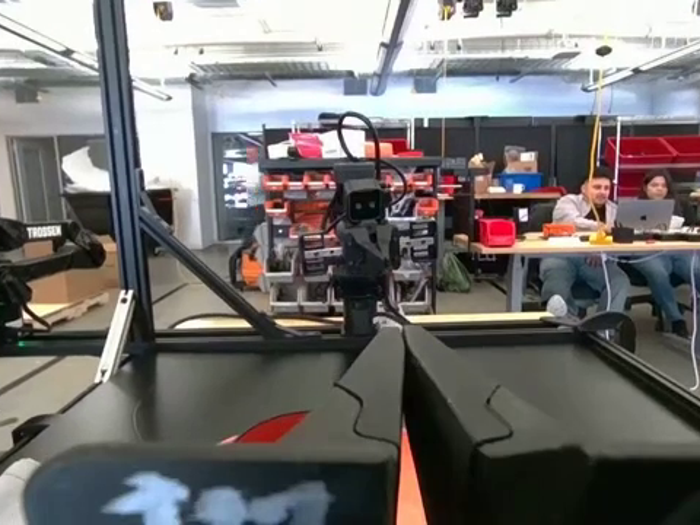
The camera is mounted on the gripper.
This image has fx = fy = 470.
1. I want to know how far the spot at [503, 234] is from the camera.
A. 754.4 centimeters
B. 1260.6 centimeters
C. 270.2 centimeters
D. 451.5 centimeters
C
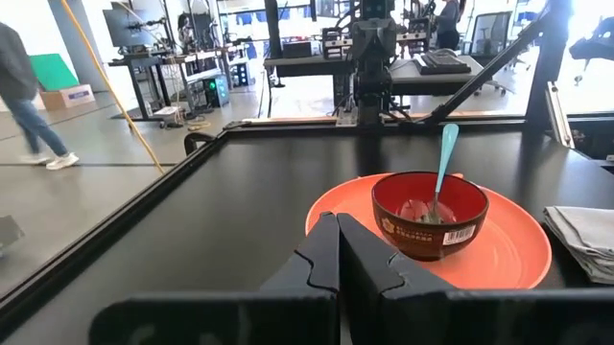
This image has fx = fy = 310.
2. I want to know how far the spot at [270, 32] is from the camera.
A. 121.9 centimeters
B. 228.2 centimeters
A
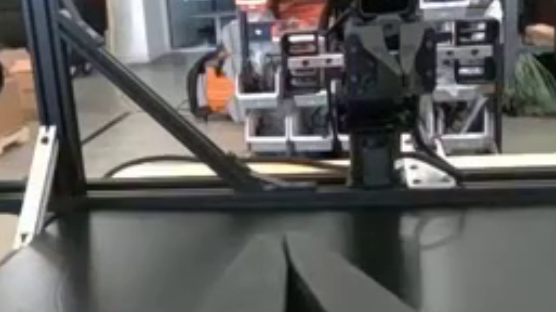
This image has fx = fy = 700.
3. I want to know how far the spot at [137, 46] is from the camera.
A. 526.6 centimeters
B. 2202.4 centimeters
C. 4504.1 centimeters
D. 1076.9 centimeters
A
